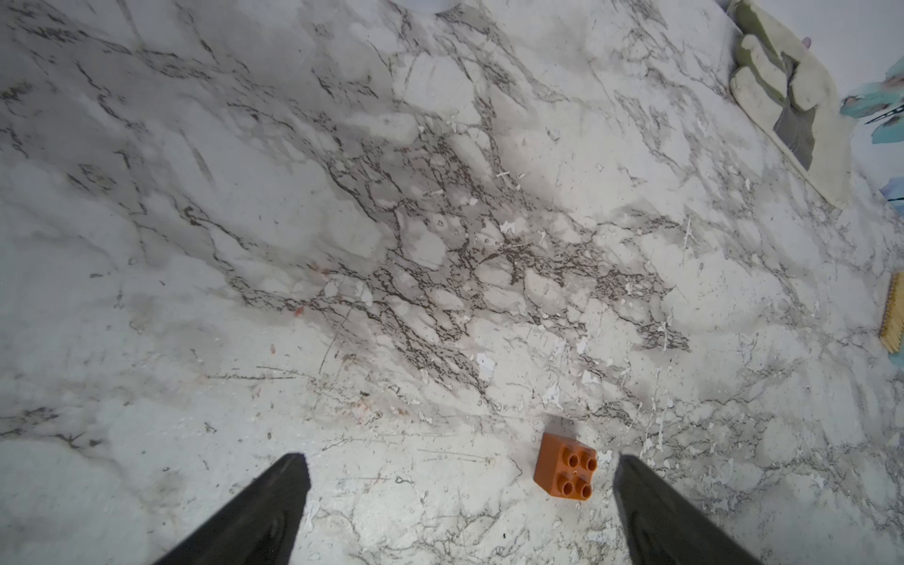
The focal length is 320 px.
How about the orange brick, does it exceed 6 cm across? No
